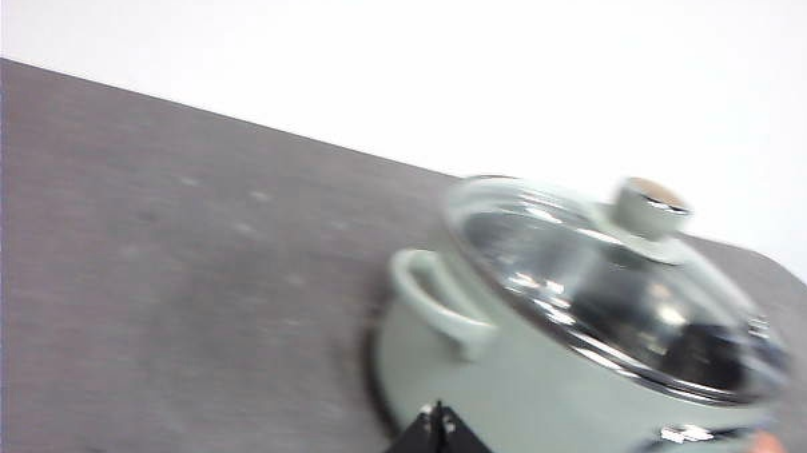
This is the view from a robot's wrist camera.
Input: If the camera image were mistakenly flipped horizontally, would the knob located at (648,210) appear to the left or right of the gripper?
Output: Left.
Input: Which way should the camera pan to push the knob located at (648,210) further from the centre of the view, right or left?
Output: Left.
Input: Would turning the camera left swing it toward or away from the pot located at (616,370)?
Output: Away from.
